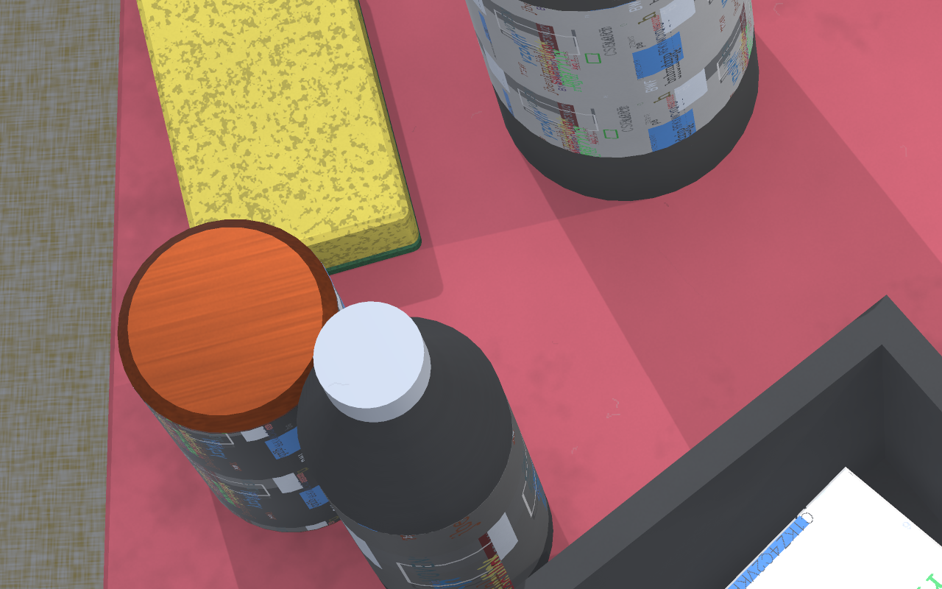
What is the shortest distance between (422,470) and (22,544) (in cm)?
107.1

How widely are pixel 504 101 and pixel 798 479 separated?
16.0 cm

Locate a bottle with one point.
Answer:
(422,453)

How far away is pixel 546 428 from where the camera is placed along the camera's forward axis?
1050 mm

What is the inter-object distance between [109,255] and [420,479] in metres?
1.11

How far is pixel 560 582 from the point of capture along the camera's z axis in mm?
909

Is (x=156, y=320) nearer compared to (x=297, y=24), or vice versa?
(x=156, y=320)

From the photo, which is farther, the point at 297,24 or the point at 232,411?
the point at 297,24

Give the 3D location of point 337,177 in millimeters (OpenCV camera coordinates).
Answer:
(-43, -38, 1051)

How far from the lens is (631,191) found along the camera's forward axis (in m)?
1.06

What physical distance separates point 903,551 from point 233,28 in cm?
32.6

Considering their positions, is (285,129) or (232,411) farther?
(285,129)

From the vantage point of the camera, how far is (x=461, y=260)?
42.21 inches

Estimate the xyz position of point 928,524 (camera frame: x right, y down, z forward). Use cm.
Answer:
(14.4, 7.2, 102.0)

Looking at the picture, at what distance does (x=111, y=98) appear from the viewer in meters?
2.02

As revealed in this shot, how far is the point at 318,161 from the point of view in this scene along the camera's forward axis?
1054 millimetres

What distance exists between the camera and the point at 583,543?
2.990ft

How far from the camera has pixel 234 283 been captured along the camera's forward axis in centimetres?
94.8
